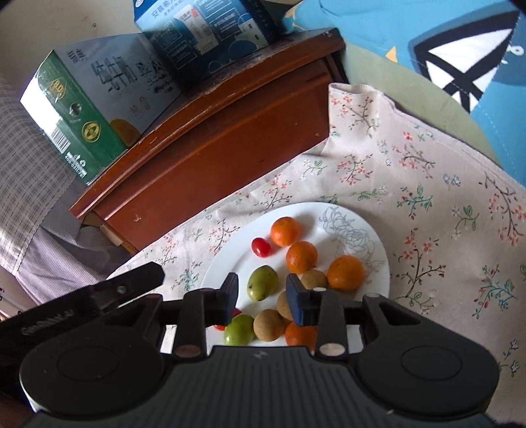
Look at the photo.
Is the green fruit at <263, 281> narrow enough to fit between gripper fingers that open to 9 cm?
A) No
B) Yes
B
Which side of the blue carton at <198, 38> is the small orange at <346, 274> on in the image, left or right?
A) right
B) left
A
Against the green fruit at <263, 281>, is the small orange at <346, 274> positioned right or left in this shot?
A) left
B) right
B
